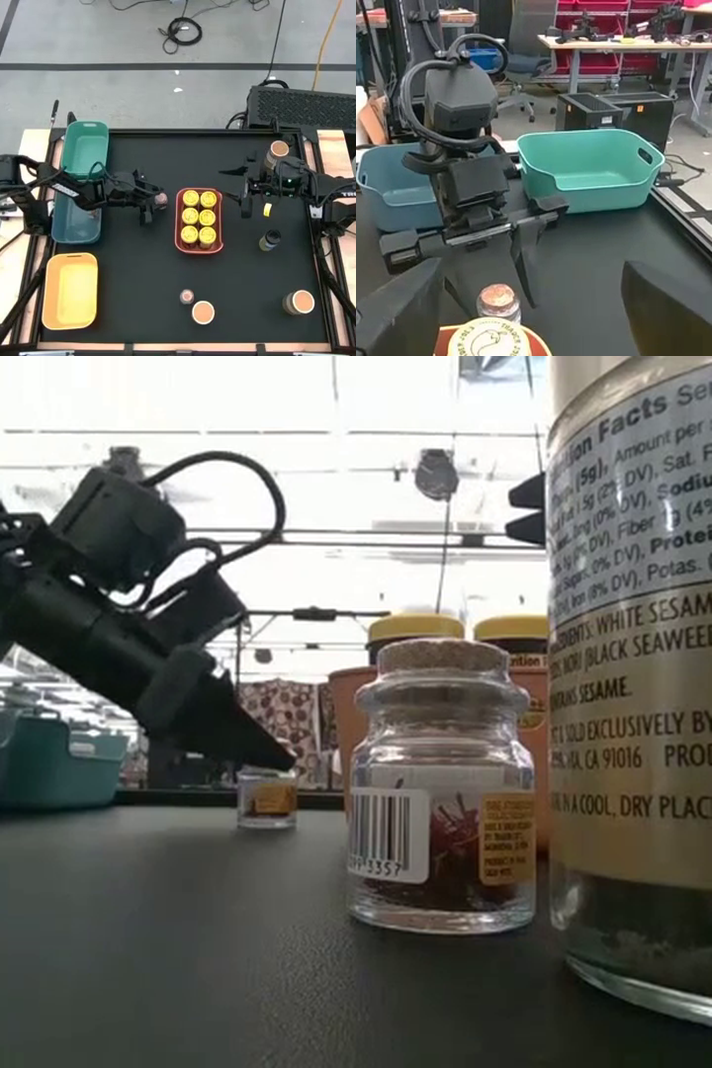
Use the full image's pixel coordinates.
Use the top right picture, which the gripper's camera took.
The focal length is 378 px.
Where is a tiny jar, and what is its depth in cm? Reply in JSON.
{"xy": [496, 302], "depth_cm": 32.5}
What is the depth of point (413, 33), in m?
0.401
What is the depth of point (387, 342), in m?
0.066
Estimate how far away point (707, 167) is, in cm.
279.8
